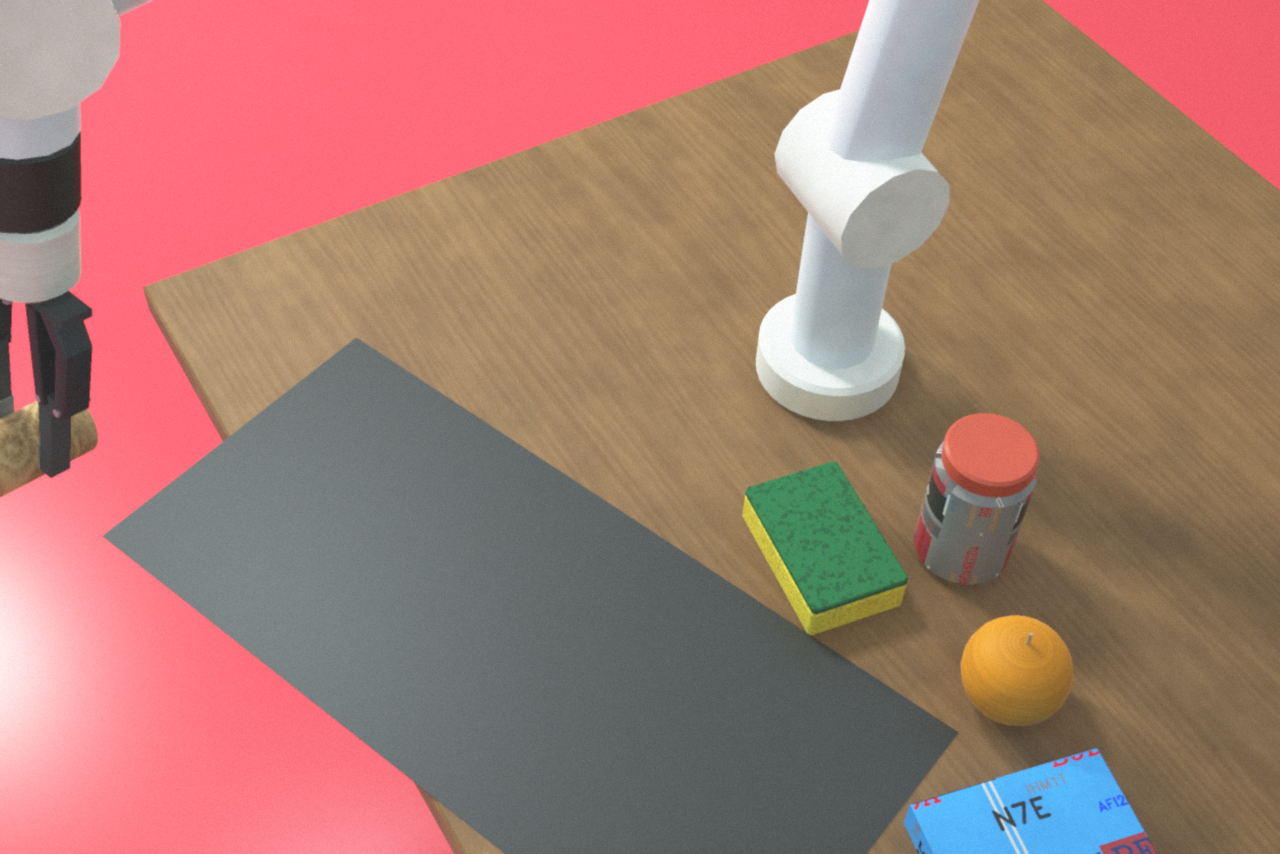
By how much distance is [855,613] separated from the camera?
3.408 ft

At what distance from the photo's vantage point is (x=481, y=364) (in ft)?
3.884

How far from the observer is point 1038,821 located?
36.76 inches

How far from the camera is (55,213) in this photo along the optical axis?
30.43 inches

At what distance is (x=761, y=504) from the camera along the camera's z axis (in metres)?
1.069

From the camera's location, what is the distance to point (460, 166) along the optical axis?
92.66 inches

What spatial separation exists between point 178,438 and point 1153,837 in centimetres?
138.9

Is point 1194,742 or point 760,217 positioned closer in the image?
point 1194,742

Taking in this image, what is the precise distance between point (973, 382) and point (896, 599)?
0.217 metres

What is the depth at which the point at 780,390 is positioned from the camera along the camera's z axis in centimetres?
115.3

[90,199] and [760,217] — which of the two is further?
[90,199]

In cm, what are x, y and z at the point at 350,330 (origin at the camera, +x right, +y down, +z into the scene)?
(-21.6, -7.2, 120.2)

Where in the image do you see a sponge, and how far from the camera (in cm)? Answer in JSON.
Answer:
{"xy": [824, 547], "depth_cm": 104.8}

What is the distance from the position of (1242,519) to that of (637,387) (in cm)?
43.2

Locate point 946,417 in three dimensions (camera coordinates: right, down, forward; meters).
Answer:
(0.221, -0.007, 1.165)

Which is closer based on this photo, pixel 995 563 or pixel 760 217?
pixel 995 563

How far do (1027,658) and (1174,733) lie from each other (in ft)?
0.396

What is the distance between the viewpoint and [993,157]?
1353 millimetres
